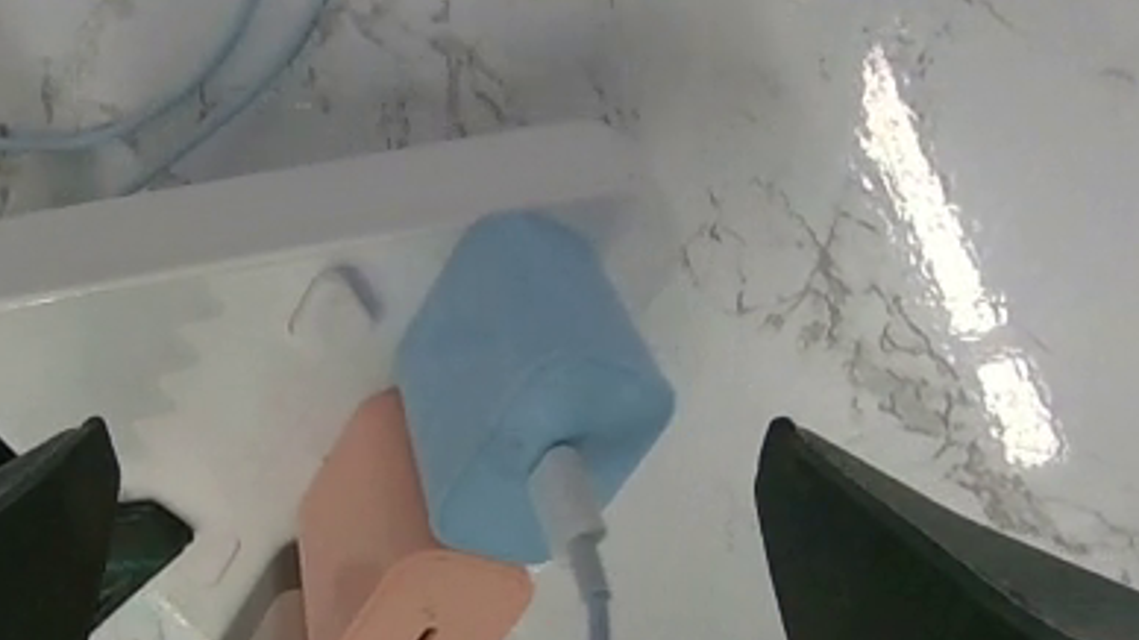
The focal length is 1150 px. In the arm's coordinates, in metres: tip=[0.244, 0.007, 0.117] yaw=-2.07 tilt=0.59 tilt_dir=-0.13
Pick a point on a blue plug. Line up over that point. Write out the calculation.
Blue plug: pixel (526, 362)
Going straight down, the gripper lands at: (464, 396)
Error right in the picture ≈ 0.010 m
Error up in the picture ≈ 0.008 m
Picture right, in the arm's axes = (cos(yaw), sin(yaw)) = (cos(-2.07), sin(-2.07)) = (-0.479, -0.878)
Picture up, in the arm's axes = (-sin(yaw), cos(yaw)) = (0.878, -0.479)
Move = error right × picture right + error up × picture up = 0.010 × (-0.479, -0.878) + 0.008 × (0.878, -0.479) = (0.002, -0.013) m
New position = tip + move = (0.244, 0.007) + (0.002, -0.013) = (0.246, -0.006) m
Distance to move = √(0.002² + (-0.013)²) = 0.013 m
Lined up to begin with (within 0.02 m)? 0.013 < 0.02, so yes
